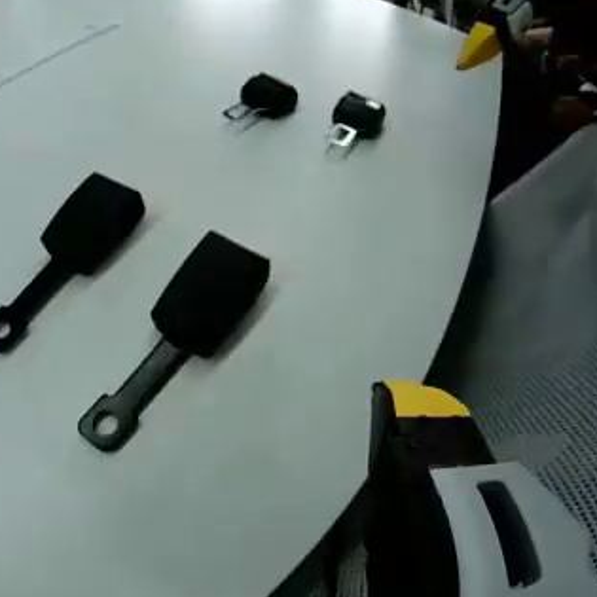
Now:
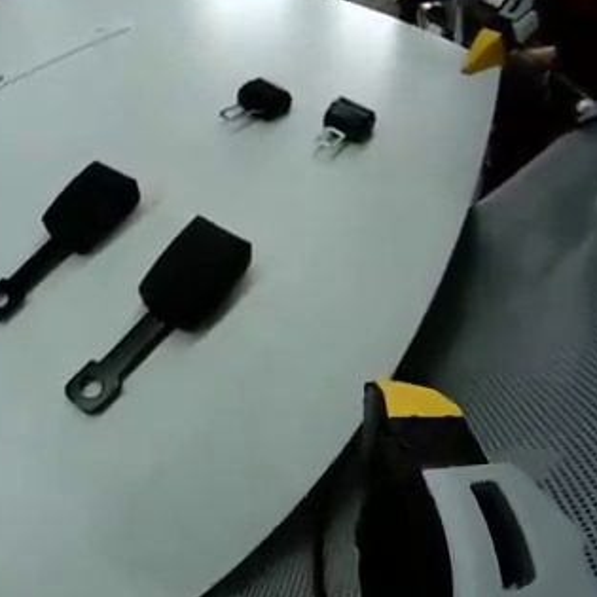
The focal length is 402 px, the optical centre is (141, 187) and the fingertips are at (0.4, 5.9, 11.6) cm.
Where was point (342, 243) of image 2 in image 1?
[360, 251]
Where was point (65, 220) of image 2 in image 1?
[66, 239]
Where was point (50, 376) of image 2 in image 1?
[59, 411]
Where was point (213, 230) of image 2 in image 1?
[227, 246]
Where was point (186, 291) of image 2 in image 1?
[201, 315]
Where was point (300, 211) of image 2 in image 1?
[315, 217]
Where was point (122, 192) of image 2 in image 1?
[125, 206]
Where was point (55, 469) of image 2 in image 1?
[72, 508]
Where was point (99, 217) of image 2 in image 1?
[102, 234]
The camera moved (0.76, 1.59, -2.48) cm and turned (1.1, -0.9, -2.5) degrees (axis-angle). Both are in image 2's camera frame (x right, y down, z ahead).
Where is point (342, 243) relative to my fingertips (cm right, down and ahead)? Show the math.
Same point in image 1: (360, 251)
Lens distortion: too large to triangulate
Depth by eye ≈ 29.5 cm
Right of the camera ≈ 16.3 cm
Down from the camera ≈ 4.5 cm
From the fingertips = (right, down, depth) - fingertips = (16.3, 4.5, 29.5) - (0.4, 5.9, 11.6) = (15.9, -1.4, 17.9) cm
If I closed now, would that point be between the fingertips? no
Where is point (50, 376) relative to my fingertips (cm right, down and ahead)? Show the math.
Same point in image 1: (59, 411)
Lens distortion: too large to triangulate
Depth by eye ≈ 24.5 cm
Right of the camera ≈ -6.2 cm
Down from the camera ≈ 12.7 cm
From the fingertips = (right, down, depth) - fingertips = (-6.2, 12.7, 24.5) - (0.4, 5.9, 11.6) = (-6.6, 6.8, 12.9) cm
If I closed now, would that point be between the fingertips? no
